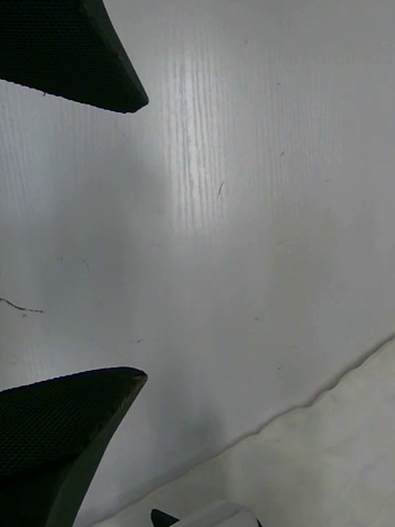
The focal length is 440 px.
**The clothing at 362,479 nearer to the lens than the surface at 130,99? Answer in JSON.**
{"answer": false}

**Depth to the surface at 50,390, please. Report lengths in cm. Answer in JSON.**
{"answer_cm": 12}

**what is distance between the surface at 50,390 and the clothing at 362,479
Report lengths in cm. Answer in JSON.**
{"answer_cm": 39}

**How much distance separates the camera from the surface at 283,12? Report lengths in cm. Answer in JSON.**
{"answer_cm": 35}

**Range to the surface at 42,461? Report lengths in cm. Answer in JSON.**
{"answer_cm": 8}

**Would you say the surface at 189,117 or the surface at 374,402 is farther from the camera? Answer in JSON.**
{"answer": "surface at 374,402"}

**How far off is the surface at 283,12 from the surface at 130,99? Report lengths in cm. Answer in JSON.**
{"answer_cm": 27}

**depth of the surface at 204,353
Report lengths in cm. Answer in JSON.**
{"answer_cm": 39}

